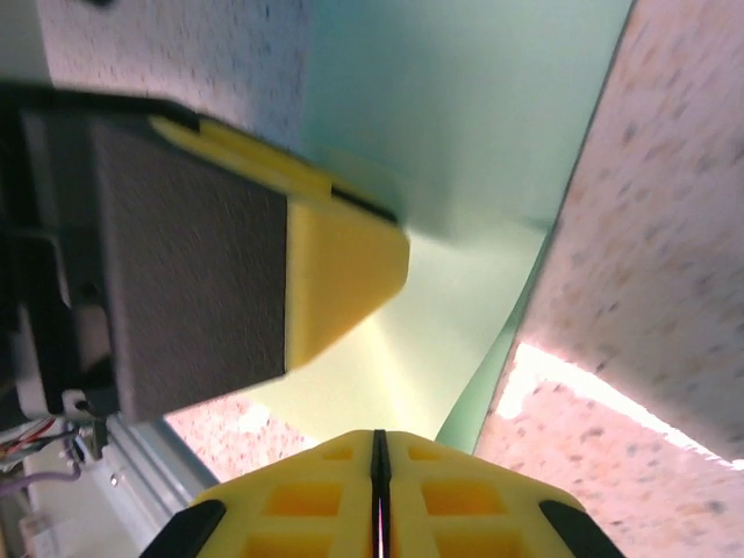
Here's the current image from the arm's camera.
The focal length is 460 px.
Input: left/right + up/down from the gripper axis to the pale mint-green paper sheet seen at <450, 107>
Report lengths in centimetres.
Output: 1.8 right, 6.1 up
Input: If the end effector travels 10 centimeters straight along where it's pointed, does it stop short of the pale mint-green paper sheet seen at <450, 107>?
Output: no
